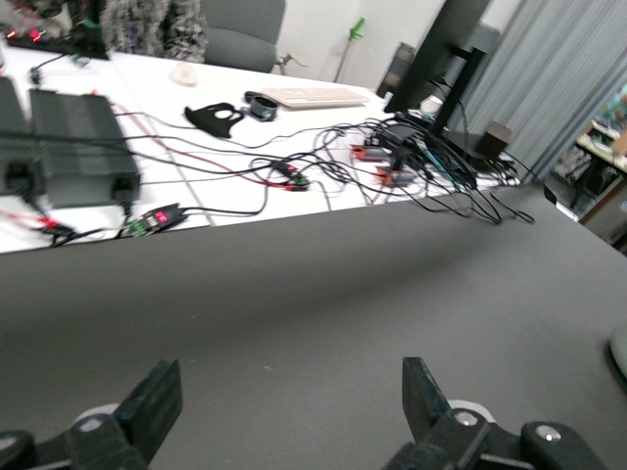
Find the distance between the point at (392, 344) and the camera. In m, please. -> approx. 0.543 m
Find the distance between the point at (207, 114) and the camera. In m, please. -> approx. 0.870 m
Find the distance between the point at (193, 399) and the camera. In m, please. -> approx. 0.391 m
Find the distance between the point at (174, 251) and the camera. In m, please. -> approx. 0.532 m
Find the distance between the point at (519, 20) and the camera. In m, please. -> approx. 2.241 m
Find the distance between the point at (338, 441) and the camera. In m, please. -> approx. 0.411 m
